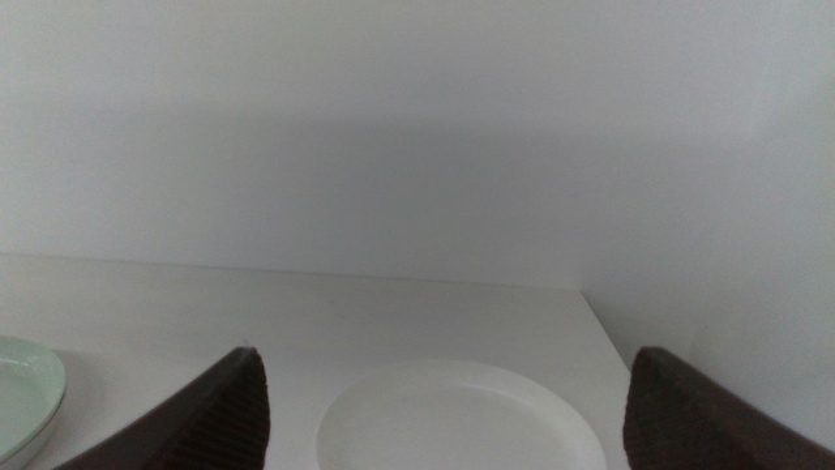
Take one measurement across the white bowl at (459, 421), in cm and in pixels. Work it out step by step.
Actual span ~ 18.0 cm
Opposite edges: (325, 414), (579, 414)
Span in the image = 579 - 325 = 254 px
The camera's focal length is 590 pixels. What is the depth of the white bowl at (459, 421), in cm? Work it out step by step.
Depth = focal length * actual span / span in the image = 590 * 18.0 / 254 = 41.8 cm
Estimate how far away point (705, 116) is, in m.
0.620
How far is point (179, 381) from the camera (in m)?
0.457
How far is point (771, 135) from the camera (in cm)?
59.1
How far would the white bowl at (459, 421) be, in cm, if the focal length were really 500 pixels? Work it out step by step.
Depth = focal length * actual span / span in the image = 500 * 18.0 / 254 = 35.4 cm
